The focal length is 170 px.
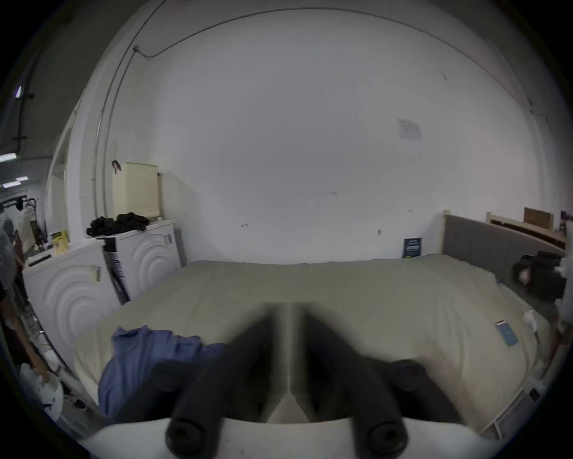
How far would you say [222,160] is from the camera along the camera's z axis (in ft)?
3.841

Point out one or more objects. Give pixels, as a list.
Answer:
- short-sleeved shirt (146,354)

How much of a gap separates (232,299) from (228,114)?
1307 millimetres

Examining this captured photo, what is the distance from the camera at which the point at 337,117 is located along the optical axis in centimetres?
100.5

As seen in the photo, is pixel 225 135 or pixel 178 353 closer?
pixel 178 353

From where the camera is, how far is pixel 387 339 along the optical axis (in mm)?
411

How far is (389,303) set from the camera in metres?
0.587

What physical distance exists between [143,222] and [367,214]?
155.9 cm

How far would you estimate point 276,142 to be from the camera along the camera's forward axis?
43.24 inches

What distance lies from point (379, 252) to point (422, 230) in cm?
42.5

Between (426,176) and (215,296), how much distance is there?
1626 mm

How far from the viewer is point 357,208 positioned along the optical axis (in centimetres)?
111.8

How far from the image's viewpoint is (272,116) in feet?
3.484

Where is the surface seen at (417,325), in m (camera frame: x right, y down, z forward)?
(0.468, 0.339, 0.423)

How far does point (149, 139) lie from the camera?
1.214 metres

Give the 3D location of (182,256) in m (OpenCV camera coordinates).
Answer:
(-0.976, 0.245, 1.380)

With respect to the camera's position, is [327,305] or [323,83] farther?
[323,83]

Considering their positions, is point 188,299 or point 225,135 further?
point 225,135
